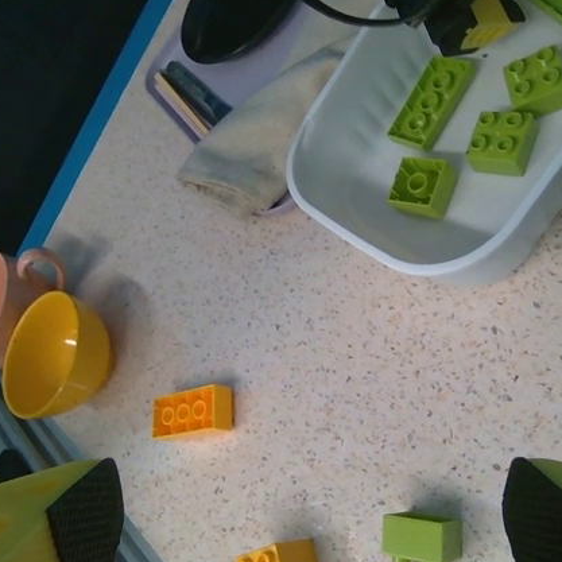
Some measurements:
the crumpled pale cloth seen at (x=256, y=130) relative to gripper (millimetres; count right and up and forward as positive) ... (-40, +3, +348)
